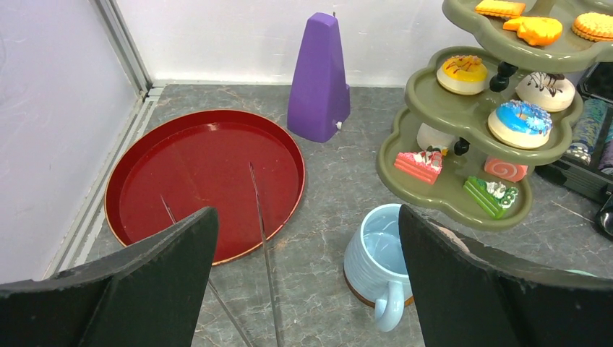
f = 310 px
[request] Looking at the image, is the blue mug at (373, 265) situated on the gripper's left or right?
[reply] right
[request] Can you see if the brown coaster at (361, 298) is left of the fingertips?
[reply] nope
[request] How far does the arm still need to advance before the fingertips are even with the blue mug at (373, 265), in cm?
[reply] 5.5
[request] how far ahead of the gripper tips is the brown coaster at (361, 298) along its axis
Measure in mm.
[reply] 47
